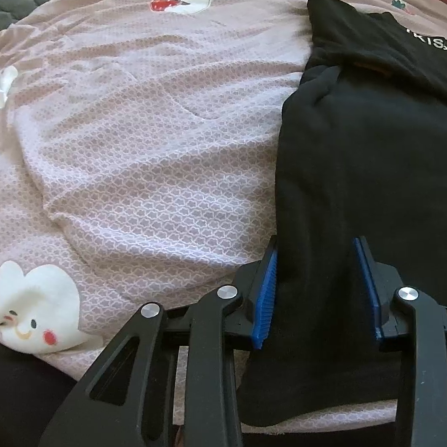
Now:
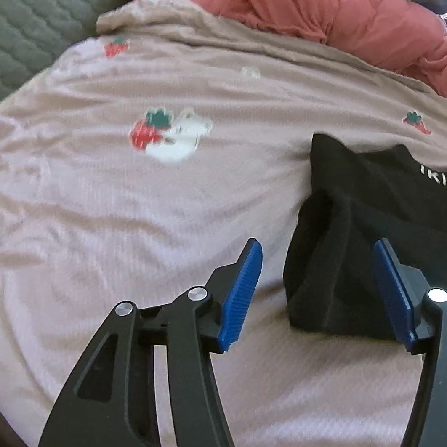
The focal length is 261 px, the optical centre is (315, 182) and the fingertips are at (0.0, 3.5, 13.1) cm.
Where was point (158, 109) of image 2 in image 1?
out of view
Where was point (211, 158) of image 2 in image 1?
[222, 9]
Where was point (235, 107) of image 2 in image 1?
out of view
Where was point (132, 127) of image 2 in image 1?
[151, 1]
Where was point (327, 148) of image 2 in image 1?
[321, 0]
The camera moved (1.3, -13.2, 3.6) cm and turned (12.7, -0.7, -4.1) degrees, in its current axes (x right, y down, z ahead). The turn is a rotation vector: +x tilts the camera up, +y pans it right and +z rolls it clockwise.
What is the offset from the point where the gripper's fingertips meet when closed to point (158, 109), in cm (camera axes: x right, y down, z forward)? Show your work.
Same point in image 1: out of view, so can't triangulate
Depth ≈ 26.3 cm
Right of the camera ≈ -18.8 cm
Down from the camera ≈ -8.8 cm
From the fingertips = (right, down, depth) - fingertips = (-18.8, -8.8, 26.3) - (0.0, 3.5, 13.1) = (-18.8, -12.3, 13.2) cm
Between the fingers? no
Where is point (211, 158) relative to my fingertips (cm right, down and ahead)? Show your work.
Same point in image 1: (222, 9)
Lens distortion: too large to triangulate
Depth ≈ 25.4 cm
Right of the camera ≈ -10.8 cm
Down from the camera ≈ -2.5 cm
From the fingertips = (right, down, depth) - fingertips = (-10.8, -2.5, 25.4) - (0.0, 3.5, 13.1) = (-10.8, -6.0, 12.3) cm
Between the fingers? no
